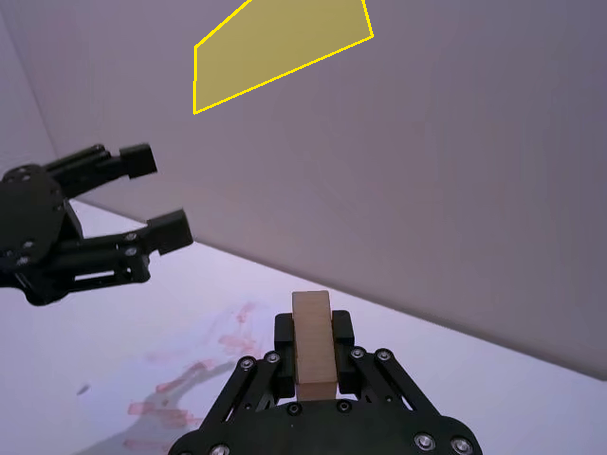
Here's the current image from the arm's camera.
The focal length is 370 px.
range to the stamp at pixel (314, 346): 6.0 in
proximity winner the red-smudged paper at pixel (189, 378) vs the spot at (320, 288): the red-smudged paper at pixel (189, 378)
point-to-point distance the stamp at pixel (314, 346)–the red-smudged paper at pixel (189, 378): 9.5 in
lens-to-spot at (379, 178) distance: 15.6 in
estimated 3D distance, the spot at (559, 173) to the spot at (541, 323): 5.9 in
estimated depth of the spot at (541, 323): 14.2 in
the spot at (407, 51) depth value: 13.3 in
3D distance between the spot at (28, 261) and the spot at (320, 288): 13.3 in
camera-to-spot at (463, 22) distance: 12.1 in
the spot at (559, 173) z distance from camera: 12.2 in
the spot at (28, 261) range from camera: 6.5 in
